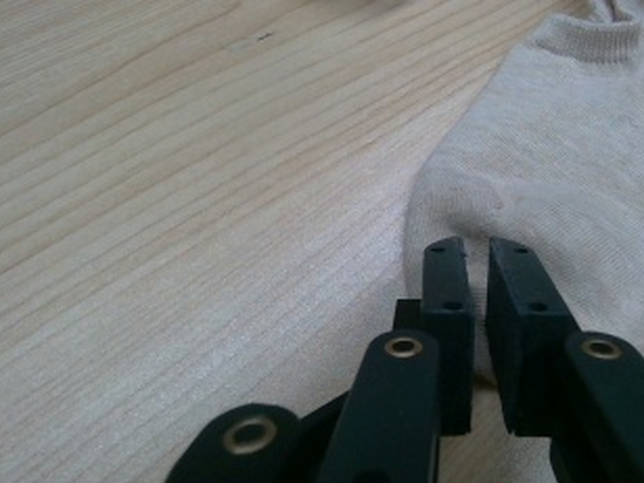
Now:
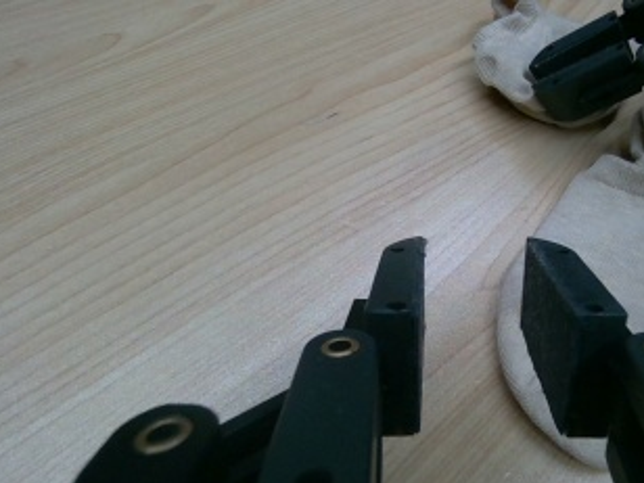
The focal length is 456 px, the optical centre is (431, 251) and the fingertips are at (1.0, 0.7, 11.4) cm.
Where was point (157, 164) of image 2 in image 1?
[28, 107]
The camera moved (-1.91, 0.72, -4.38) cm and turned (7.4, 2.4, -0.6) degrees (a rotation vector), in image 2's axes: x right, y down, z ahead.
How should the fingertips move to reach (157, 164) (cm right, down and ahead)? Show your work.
Match in image 1: (28, 107)
Lens distortion: small
Corrected for the turn = (28, 107) rotated by (-7.4, -2.4, 0.6) degrees = (8, 161)
Shift in x = 8 - 157 = -149 px
Pixels from centre = 8 - 431 = -423 px
Depth = (focal length * move right - pixels from centre * move ahead) / shift = (456 * (-1.91) - (-423) * (-4.38)) / (-149) = (-870.96 - 1852.74) / (-149) = -2723.7 / (-149) = 18.3 cm
Right of the camera = (x - centre x) * depth / focal length = (157 - 431) * 18.3 / 456 = -11.0 cm
Down from the camera = (y - centre y) * depth / focal length = (164 - 251) * 18.3 / 456 = -3.5 cm
From the fingertips = (right, down, depth) - fingertips = (-11.0, -3.5, 18.3) - (1.0, 0.7, 11.4) = (-12.0, -4.2, 6.9) cm
Would closing now pinch that exact spot? no
